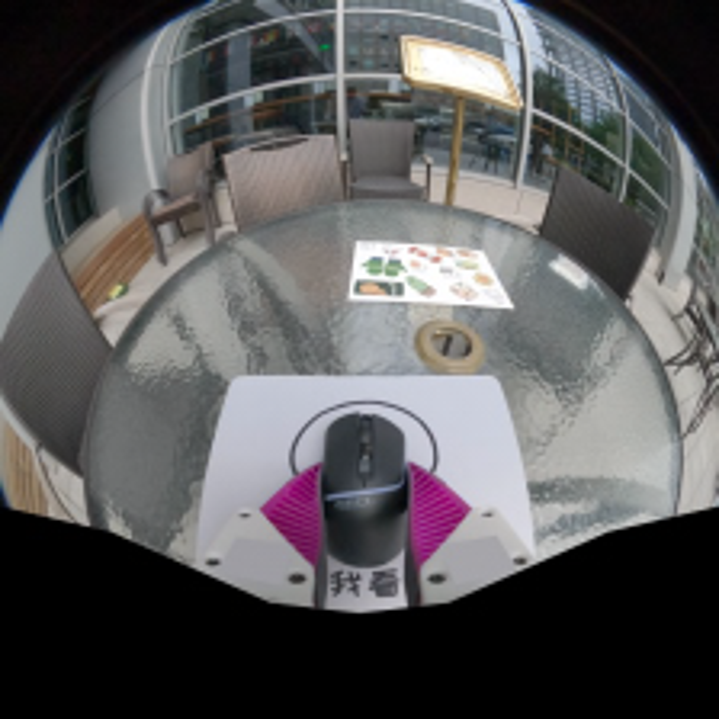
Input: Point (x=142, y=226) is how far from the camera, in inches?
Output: Approx. 77.1 inches.
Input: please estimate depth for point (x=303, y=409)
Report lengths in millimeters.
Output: Approx. 243 millimeters.
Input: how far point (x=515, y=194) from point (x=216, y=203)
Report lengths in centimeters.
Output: Approx. 314.0 centimeters.
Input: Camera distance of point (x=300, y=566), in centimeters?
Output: Approx. 6.7 centimeters.
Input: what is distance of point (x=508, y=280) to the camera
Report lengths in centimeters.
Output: Approx. 37.0 centimeters.
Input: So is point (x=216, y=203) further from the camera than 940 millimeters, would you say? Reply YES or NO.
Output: YES.
